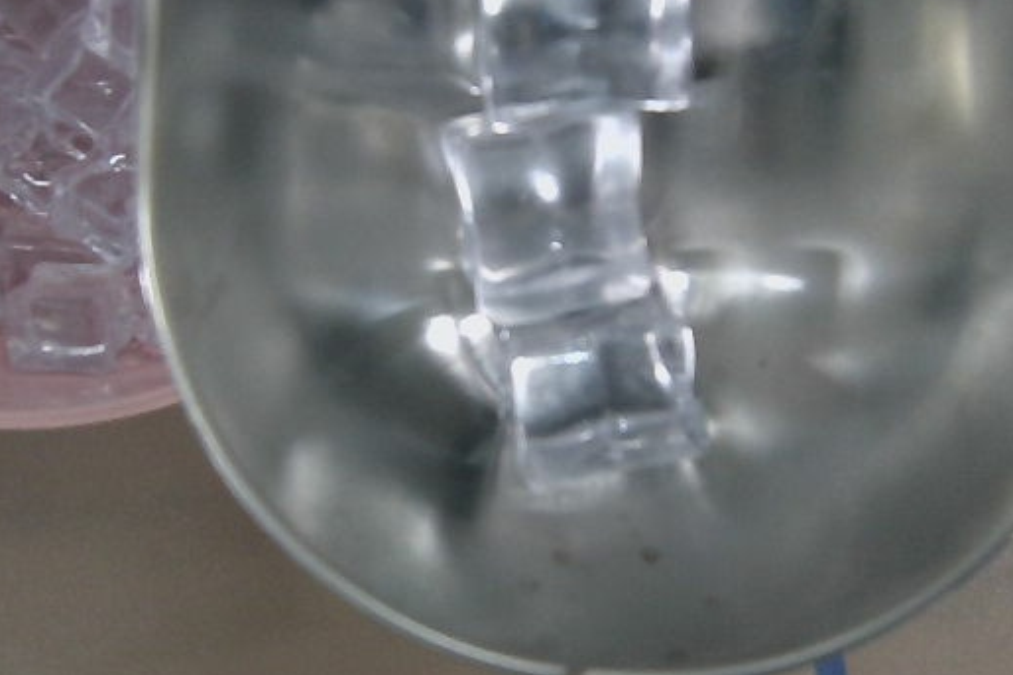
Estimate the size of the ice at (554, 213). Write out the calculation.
Actual size ≈ 2.9 cm
Edges: (535, 106), (572, 310)
Size in pixels = sqrt((572 - 535)^2 + (310 - 106)^2) = 207 px
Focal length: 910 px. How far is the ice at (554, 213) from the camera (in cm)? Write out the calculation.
Distance = focal length * actual size / size in pixels = 910 * 2.9 / 207 = 12.7 cm
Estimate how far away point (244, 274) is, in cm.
12.4
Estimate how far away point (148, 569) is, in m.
0.275
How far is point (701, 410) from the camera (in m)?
0.123
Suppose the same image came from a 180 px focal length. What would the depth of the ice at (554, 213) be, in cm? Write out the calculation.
Distance = focal length * actual size / size in pixels = 180 * 2.9 / 207 = 2.5 cm
